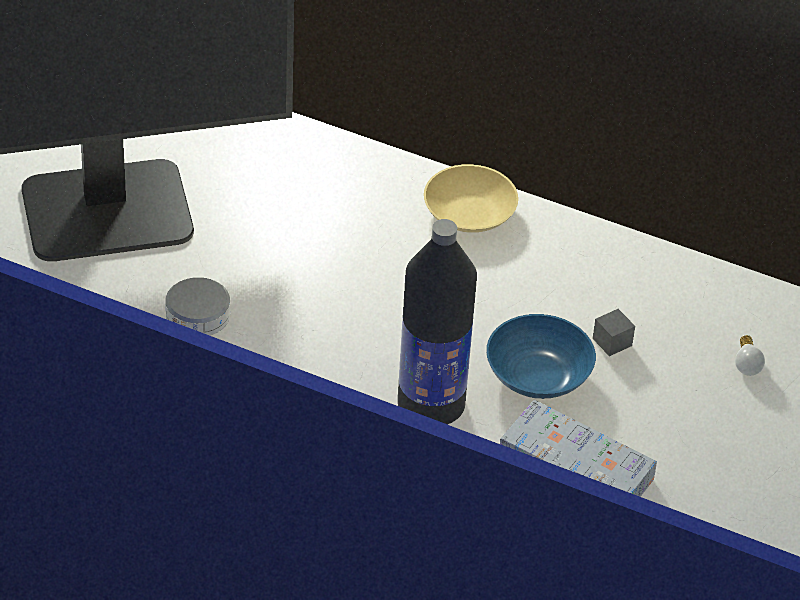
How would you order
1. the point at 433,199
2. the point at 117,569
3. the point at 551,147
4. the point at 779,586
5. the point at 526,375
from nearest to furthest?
the point at 779,586, the point at 117,569, the point at 526,375, the point at 433,199, the point at 551,147

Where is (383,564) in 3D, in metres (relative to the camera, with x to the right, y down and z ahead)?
(-0.018, 0.295, 2.807)

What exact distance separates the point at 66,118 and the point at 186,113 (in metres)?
0.161

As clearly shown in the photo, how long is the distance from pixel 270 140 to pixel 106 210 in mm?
275

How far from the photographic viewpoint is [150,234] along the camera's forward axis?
3.423 metres

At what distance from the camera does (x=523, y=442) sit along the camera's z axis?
10.336 ft

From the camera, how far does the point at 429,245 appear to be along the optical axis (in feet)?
9.970

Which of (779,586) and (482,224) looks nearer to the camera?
(779,586)

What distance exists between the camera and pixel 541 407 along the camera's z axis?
125.73 inches

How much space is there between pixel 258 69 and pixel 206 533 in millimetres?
717

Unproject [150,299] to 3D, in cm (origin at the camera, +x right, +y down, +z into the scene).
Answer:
(-33.3, -0.1, 335.0)

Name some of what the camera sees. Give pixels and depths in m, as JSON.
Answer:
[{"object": "bowl", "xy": [471, 197], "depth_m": 3.511}]

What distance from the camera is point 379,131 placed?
13.373ft

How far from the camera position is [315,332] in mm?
3320

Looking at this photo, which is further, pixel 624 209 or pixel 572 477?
pixel 624 209

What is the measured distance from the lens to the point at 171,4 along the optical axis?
10.593 feet

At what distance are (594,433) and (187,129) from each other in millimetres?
700

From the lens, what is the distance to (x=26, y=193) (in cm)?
346.9
